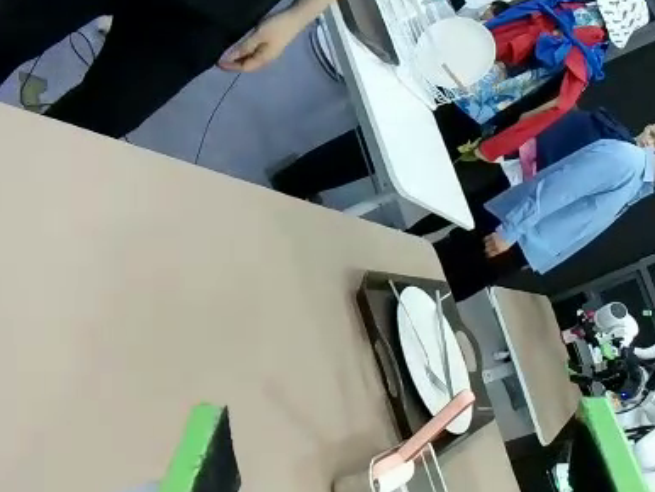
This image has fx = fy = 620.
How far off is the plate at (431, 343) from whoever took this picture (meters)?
1.00
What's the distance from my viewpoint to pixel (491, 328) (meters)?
2.00
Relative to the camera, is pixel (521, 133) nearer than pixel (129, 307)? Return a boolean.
false
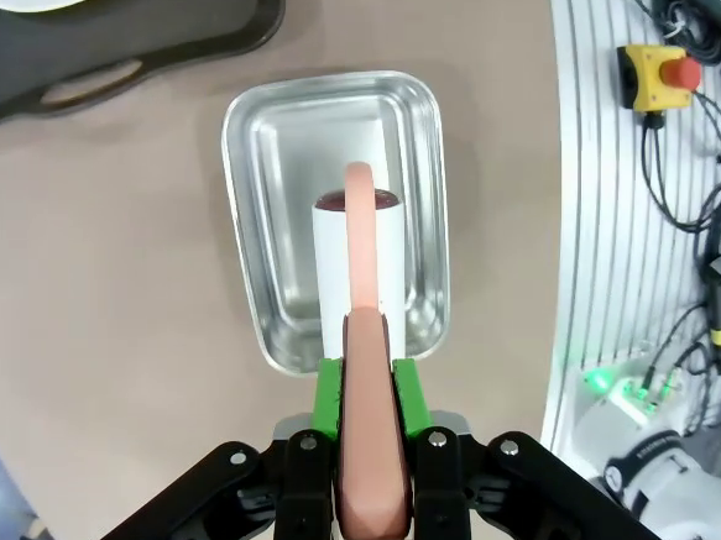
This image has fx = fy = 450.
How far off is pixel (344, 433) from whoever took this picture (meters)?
0.11
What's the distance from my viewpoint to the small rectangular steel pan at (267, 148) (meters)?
0.29
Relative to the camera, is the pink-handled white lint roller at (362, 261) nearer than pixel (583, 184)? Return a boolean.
true
